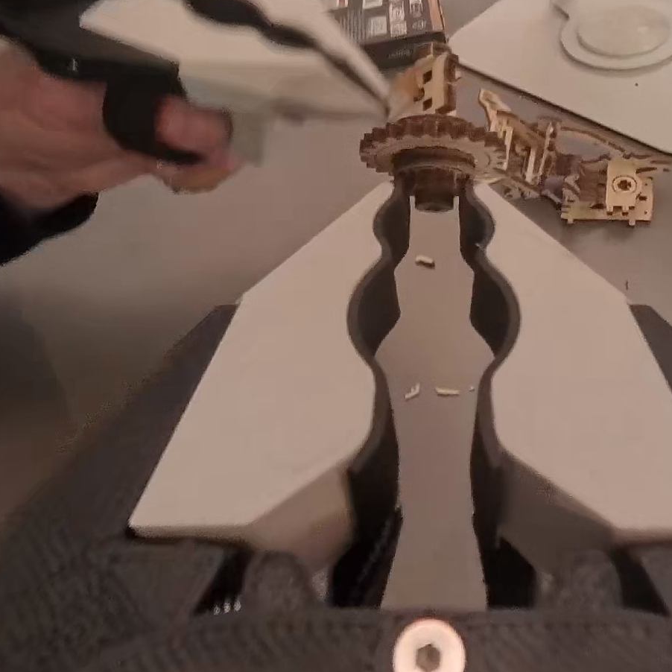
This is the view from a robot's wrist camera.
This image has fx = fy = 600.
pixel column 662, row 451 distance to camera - 69 mm.
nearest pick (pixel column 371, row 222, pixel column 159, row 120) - Pixel column 371, row 222.
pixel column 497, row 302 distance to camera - 98 mm.
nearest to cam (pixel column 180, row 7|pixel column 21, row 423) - Pixel column 180, row 7.
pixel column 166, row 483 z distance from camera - 75 mm.
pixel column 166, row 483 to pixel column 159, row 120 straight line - 176 mm.
